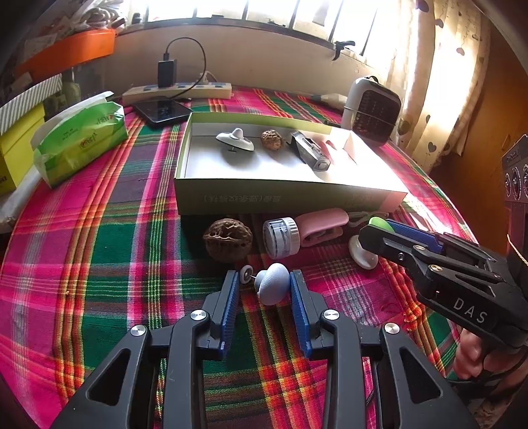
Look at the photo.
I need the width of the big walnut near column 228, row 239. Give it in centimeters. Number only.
3
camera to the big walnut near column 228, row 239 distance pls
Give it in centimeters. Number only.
12
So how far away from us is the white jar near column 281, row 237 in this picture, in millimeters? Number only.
131
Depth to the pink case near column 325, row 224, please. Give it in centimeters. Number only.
15
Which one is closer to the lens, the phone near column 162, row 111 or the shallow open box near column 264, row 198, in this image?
shallow open box
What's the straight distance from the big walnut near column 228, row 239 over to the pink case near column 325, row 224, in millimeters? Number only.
74
